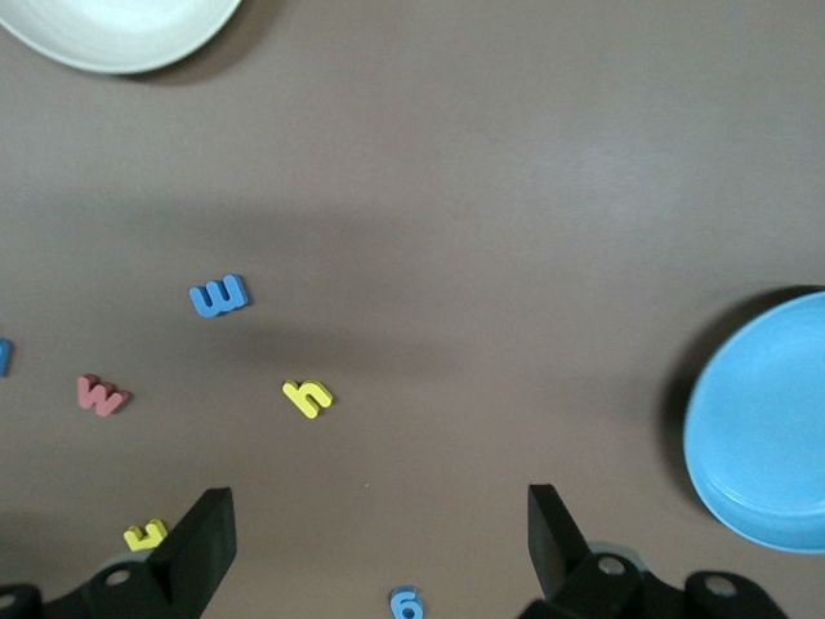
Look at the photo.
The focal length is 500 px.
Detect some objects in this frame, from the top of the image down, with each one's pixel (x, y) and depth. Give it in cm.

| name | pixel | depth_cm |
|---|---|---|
| white plate | [117, 36] | 32.4 |
| blue bowl | [754, 427] | 36.5 |

